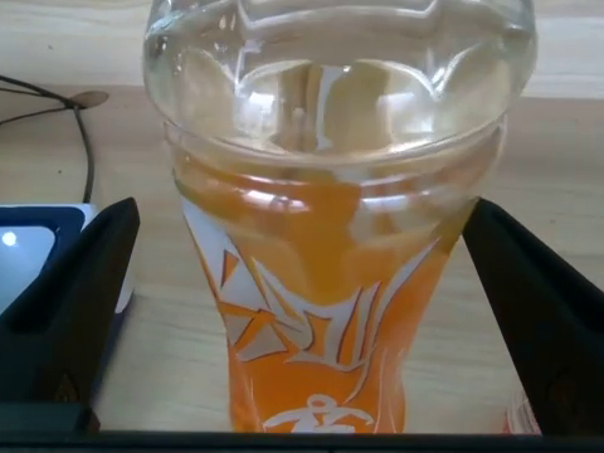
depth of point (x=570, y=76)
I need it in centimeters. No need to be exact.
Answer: 41 cm
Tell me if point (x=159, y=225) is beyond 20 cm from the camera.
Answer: yep
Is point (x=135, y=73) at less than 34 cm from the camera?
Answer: nope
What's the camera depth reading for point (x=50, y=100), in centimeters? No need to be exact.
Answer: 45 cm
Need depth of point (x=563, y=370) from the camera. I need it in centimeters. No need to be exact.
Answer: 8 cm
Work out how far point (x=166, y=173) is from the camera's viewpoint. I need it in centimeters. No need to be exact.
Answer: 34 cm
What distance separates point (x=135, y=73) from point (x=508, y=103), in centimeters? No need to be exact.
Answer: 40 cm
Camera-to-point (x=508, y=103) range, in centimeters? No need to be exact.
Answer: 40 cm
